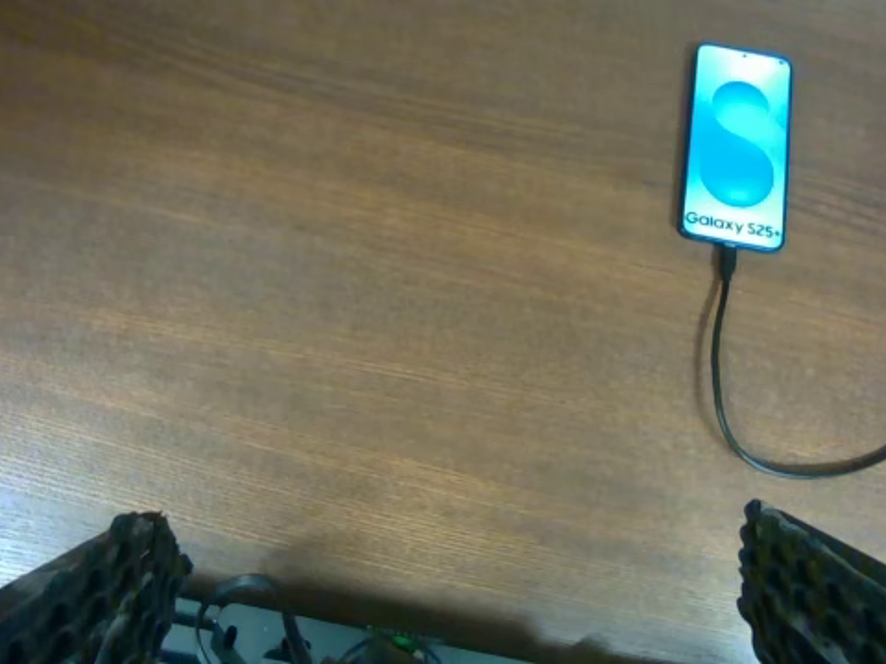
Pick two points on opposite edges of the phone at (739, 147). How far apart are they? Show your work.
Physical size ≈ 7.4 cm
Endpoints: (688, 143), (788, 152)
Apparent size = √((788 − 688)² + (152 − 143)²) = 100 px
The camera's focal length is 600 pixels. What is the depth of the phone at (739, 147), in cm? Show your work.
Distance from the camera = focal length × physical size / apparent size = 600 × 7.4 / 100 = 44.4 cm
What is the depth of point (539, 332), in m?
0.395
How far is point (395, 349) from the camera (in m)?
0.384
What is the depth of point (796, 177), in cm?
43.8
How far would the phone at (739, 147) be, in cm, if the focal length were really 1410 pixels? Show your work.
Distance from the camera = focal length × physical size / apparent size = 1410 × 7.4 / 100 = 104.3 cm
